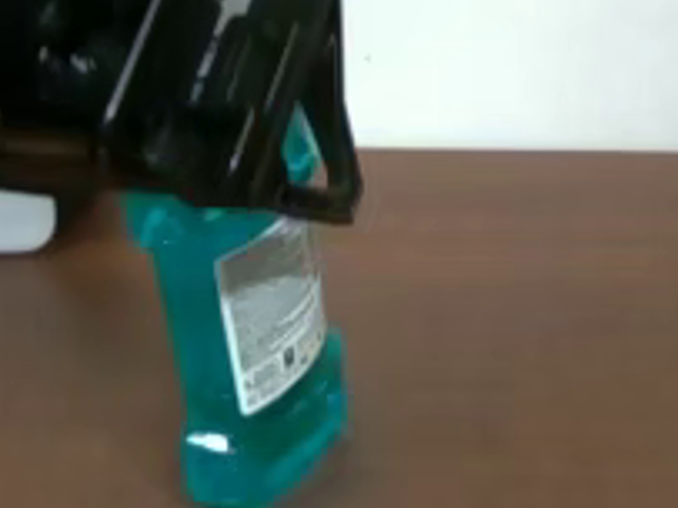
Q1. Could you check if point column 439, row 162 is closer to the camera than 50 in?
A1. yes

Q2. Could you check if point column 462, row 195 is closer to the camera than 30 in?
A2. yes

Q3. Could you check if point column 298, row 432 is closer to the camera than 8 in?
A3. no

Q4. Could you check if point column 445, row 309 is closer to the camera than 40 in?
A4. yes

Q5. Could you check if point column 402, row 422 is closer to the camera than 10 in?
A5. no

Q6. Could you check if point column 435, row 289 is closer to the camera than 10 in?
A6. no

